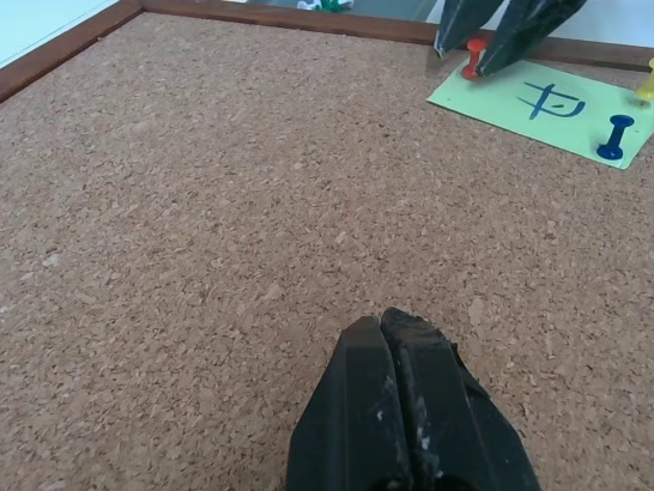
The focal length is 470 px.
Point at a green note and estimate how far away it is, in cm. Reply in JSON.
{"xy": [550, 108], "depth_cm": 17.0}
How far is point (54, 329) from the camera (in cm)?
10.9
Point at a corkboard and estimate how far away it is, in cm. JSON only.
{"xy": [200, 238], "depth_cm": 12.8}
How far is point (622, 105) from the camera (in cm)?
16.9
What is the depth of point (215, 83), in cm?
18.6
